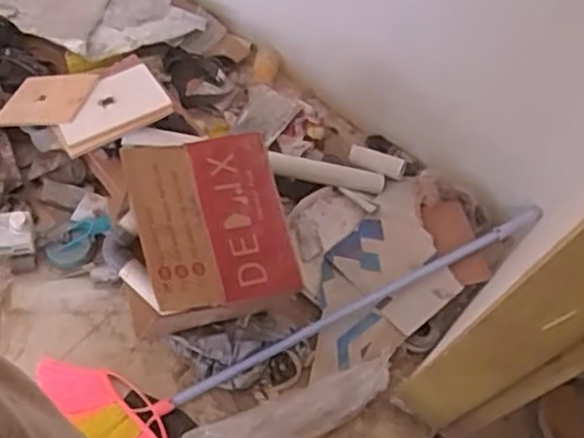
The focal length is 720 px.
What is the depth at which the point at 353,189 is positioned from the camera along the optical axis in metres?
1.631

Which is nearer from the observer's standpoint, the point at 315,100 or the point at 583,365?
the point at 583,365

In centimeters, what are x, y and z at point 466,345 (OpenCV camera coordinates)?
(26.0, 19.3, 112.6)

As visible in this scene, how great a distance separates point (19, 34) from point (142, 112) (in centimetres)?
47.1

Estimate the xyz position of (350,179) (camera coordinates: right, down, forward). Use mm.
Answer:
(126, -88, 1635)

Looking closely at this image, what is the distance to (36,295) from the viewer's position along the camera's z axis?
144.2 cm

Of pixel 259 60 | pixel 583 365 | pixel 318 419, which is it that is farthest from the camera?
pixel 259 60

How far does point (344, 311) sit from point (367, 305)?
5.1 centimetres

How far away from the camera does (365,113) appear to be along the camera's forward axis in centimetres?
167.9

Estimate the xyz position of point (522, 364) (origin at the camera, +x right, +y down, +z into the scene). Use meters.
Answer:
(0.326, 0.210, 1.078)

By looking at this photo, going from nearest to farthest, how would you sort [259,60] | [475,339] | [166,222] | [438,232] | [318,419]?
[475,339], [166,222], [318,419], [438,232], [259,60]

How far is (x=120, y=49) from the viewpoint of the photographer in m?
1.661

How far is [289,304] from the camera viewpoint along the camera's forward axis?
1502 millimetres

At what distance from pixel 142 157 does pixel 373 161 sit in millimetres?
607

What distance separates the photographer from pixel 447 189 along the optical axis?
5.275ft

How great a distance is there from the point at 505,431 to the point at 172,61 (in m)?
1.093

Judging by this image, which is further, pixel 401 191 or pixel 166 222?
pixel 401 191

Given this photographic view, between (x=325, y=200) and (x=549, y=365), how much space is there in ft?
2.276

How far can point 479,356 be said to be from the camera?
1.127 meters

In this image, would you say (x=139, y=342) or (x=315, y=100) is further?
(x=315, y=100)

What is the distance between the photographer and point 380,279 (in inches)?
60.38

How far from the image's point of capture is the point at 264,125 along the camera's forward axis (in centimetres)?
166.3

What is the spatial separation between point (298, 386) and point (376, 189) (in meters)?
0.475
